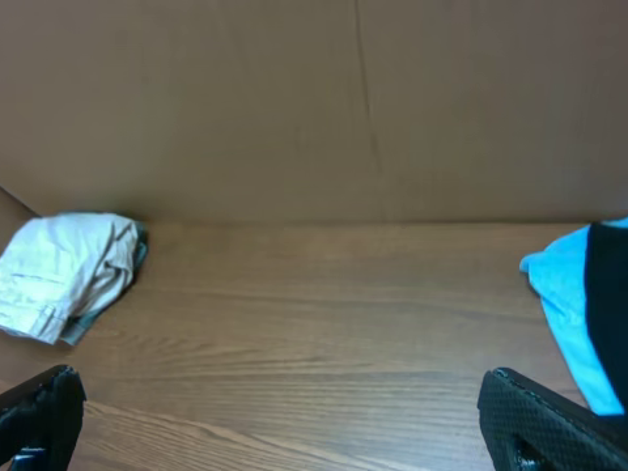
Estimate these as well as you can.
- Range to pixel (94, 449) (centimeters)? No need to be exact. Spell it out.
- sixty centimetres
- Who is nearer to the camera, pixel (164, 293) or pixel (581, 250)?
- pixel (581, 250)
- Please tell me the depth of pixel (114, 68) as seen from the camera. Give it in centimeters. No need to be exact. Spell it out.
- fifty-five centimetres
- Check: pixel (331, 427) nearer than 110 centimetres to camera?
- yep
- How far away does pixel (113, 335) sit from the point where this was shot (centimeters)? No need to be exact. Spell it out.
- seventy-three centimetres
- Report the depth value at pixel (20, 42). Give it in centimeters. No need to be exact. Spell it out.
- fifty-three centimetres
